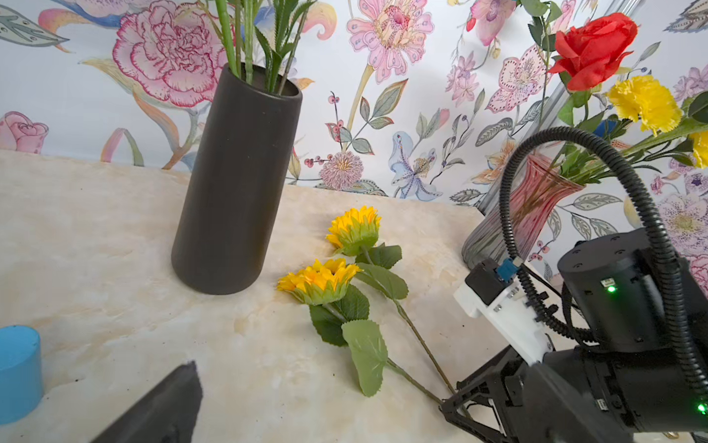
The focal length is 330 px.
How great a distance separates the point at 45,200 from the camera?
368 mm

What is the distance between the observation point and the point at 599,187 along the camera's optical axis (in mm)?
694

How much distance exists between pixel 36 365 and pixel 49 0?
0.35 m

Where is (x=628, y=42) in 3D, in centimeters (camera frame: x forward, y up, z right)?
(34.2, 18.4, 30.2)

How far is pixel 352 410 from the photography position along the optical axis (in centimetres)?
33.2

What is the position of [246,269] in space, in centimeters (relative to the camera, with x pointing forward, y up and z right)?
(35.8, -4.6, -11.3)

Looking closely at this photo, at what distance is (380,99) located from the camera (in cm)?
57.8

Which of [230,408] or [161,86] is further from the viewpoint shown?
[161,86]

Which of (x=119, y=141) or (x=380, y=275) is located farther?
(x=119, y=141)

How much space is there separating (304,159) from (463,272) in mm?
341

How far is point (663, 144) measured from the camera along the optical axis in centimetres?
43.7

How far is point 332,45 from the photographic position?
1.597ft

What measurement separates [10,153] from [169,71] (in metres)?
0.20

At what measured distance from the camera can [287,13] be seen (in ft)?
0.88

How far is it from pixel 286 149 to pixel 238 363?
0.19 metres

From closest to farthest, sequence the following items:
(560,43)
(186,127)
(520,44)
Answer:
(560,43)
(186,127)
(520,44)

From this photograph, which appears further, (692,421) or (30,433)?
(30,433)

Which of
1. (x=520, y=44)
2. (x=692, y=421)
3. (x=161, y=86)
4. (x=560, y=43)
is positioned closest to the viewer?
(x=692, y=421)

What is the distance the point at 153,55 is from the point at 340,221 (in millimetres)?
308

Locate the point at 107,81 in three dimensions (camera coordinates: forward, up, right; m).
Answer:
(0.411, 0.164, -0.306)

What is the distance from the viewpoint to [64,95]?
1.317 ft

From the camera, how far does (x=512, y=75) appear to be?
0.67 meters

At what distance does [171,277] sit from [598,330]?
385 millimetres
